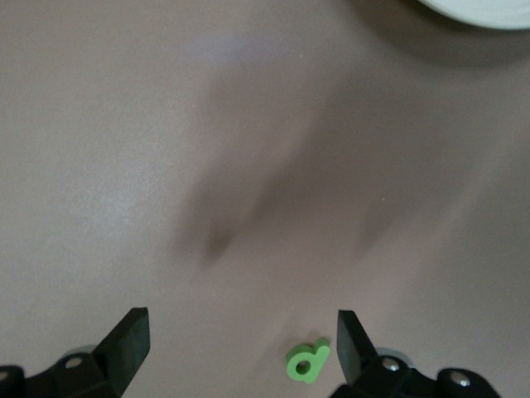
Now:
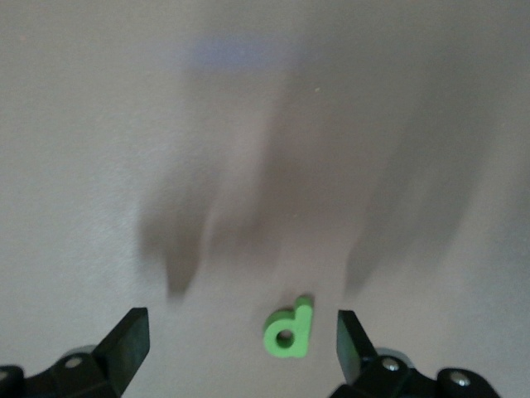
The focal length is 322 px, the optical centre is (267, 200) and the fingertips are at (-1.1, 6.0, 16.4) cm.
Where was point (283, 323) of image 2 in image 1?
[305, 355]
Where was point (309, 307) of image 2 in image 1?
[328, 347]
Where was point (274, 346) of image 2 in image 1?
[294, 371]
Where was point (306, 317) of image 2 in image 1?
[324, 354]
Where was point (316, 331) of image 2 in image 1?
[325, 365]
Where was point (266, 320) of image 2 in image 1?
[290, 349]
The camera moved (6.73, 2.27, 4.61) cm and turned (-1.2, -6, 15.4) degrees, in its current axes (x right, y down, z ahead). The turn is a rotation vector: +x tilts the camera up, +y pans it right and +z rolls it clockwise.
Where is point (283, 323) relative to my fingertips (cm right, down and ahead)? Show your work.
Match in image 1: (305, 355)
Lens distortion: small
With the camera's turn undone = (305, 355) rotated by (1.2, 6, -15.4) degrees = (379, 330)
Parallax in x = 379 - 283 = 96 px
Pixels from centre = 379 - 267 = 112 px
Depth = (focal length * move right - pixels from centre * move ahead) / parallax = (322 * 6.73 - 112 * 4.61) / 96 = (2167.06 - 516.32) / 96 = 1650.74 / 96 = 17.2 cm
Right of the camera = (x - centre x) * depth / focal length = (283 - 267) * 17.2 / 322 = 0.9 cm
Down from the camera = (y - centre y) * depth / focal length = (323 - 200) * 17.2 / 322 = 6.6 cm
From the fingertips = (right, down, depth) - fingertips = (0.9, 6.6, 17.2) - (-1.1, 6.0, 16.4) = (2.0, 0.6, 0.8) cm
Between the fingers? maybe
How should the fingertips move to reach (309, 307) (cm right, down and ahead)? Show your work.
Match in image 1: (328, 347)
Lens distortion: small
With the camera's turn undone = (328, 347) rotated by (1.2, 6, -15.4) degrees = (400, 317)
Parallax in x = 400 - 309 = 91 px
Pixels from centre = 400 - 267 = 133 px
Depth = (focal length * move right - pixels from centre * move ahead) / parallax = (322 * 6.73 - 133 * 4.61) / 91 = (2167.06 - 613.13) / 91 = 1553.93 / 91 = 17.1 cm
Right of the camera = (x - centre x) * depth / focal length = (309 - 267) * 17.1 / 322 = 2.2 cm
Down from the camera = (y - centre y) * depth / focal length = (307 - 200) * 17.1 / 322 = 5.7 cm
From the fingertips = (right, down, depth) - fingertips = (2.2, 5.7, 17.1) - (-1.1, 6.0, 16.4) = (3.3, -0.3, 0.7) cm
Between the fingers? maybe
